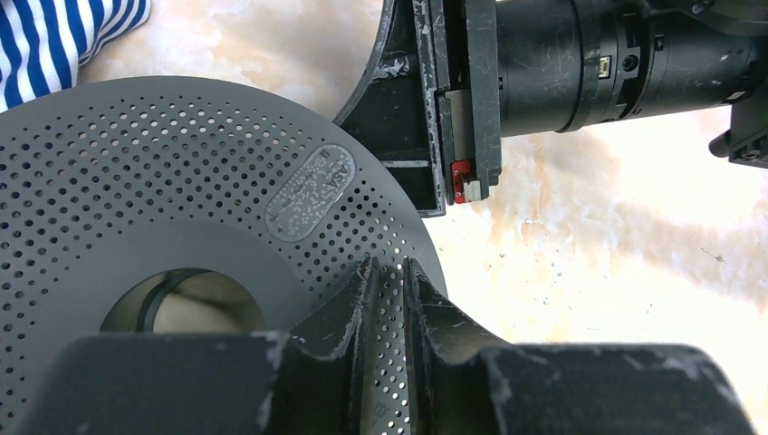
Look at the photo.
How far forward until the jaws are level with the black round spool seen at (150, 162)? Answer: 24 millimeters forward.
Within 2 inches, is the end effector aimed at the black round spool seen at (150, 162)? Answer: no
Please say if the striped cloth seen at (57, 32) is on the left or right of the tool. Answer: Left, judging by the image.
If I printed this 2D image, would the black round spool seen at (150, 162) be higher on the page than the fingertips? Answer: Yes.
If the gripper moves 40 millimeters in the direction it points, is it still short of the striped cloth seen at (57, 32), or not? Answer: yes
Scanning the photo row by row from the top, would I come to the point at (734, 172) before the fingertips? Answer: Yes.
